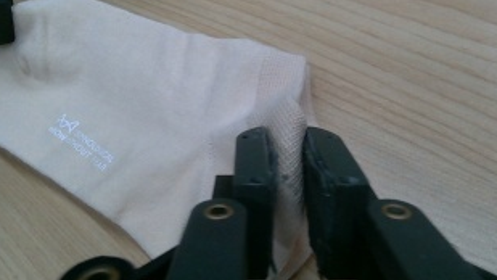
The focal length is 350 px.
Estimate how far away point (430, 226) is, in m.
0.06
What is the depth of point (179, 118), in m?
0.13
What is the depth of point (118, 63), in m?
0.15
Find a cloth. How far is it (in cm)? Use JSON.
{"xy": [118, 98], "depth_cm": 14.6}
